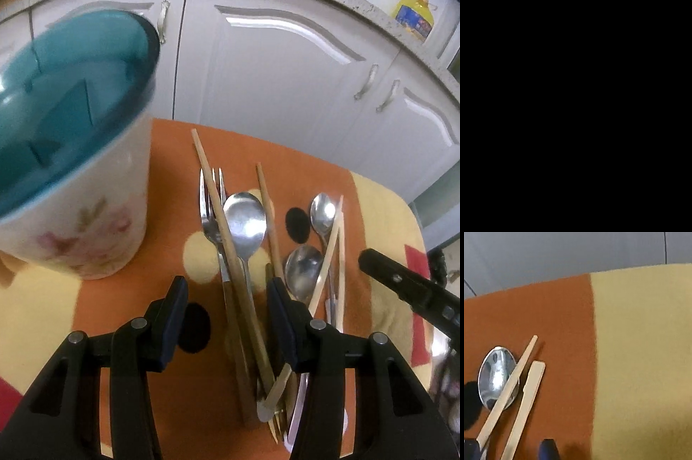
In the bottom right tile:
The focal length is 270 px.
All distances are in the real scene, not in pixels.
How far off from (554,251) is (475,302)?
0.325m

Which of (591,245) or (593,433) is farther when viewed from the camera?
(591,245)

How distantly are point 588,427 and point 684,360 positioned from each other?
0.072m

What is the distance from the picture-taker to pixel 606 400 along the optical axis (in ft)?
0.507

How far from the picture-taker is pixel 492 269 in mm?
551

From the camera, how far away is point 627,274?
8.03 inches

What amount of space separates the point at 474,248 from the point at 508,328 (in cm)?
38.2

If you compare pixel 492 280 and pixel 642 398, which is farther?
pixel 492 280

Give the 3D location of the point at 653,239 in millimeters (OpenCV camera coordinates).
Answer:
(157, -205, 482)

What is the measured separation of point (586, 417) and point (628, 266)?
45.4 centimetres

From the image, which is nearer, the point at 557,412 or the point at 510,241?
the point at 557,412

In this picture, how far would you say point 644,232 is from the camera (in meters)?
0.470

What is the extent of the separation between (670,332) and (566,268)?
0.421 m

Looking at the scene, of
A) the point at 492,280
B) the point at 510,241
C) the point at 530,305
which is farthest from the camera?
the point at 492,280

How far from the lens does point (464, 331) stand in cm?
21.4

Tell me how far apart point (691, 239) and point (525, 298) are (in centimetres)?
41.6

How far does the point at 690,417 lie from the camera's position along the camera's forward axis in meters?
0.139

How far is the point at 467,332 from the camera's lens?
211 mm

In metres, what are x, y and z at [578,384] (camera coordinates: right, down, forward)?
(0.000, 0.023, 0.164)

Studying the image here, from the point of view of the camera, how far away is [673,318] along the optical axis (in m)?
0.174

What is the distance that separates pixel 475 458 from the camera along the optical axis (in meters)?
0.098

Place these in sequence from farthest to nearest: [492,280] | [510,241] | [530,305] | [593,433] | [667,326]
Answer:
[492,280]
[510,241]
[530,305]
[667,326]
[593,433]

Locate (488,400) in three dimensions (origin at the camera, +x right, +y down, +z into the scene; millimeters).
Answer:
(-56, 35, 161)
